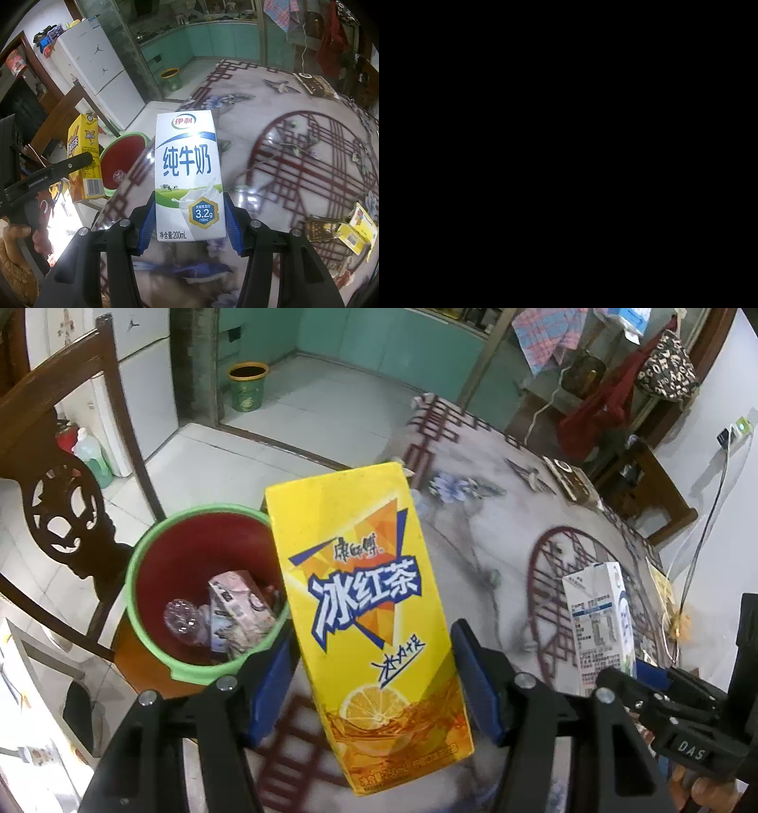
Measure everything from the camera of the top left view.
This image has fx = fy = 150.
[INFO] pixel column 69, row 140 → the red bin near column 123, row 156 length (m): 0.409
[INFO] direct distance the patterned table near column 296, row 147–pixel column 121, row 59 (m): 1.770
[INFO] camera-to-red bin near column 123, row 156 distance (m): 0.576
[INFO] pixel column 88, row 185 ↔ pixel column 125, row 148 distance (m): 0.436
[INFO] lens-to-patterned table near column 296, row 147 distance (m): 0.250
